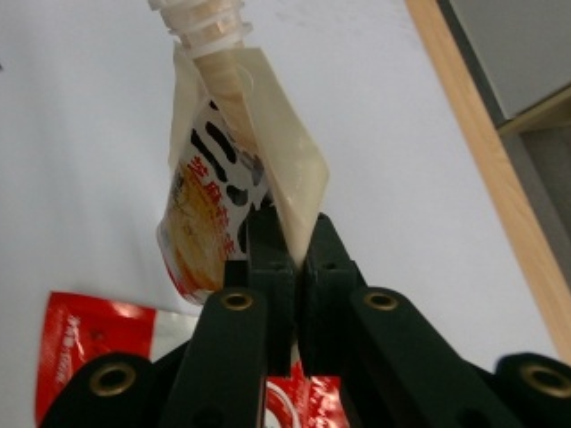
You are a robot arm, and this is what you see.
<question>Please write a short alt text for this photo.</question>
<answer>A black robotic gripper holds a spouted pouch above a white tabletop, with red packaging lying below.</answer>
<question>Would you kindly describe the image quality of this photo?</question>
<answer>The photo is somewhat soft and grainy, with fairly dim, muted lighting.</answer>
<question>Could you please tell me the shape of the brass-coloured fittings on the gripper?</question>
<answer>Round, like small rings</answer>
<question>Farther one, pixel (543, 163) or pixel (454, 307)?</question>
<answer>Pixel (543, 163).</answer>
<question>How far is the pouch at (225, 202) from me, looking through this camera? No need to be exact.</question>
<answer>Roughly 12 cm.</answer>
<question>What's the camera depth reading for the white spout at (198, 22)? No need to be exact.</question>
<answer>Roughly 8 cm.</answer>
